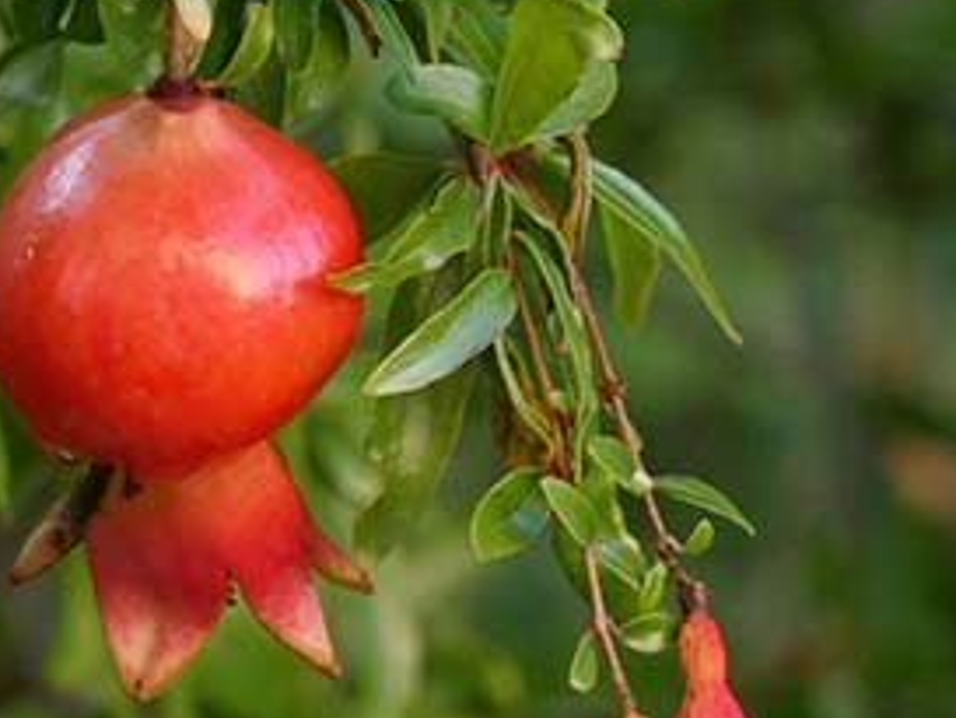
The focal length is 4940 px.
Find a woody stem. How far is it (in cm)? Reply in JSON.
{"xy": [565, 474], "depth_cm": 67.8}
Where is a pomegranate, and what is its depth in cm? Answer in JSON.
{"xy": [173, 362], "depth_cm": 63.5}
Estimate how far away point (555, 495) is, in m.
0.668
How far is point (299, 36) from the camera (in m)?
0.687
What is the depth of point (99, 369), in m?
0.635
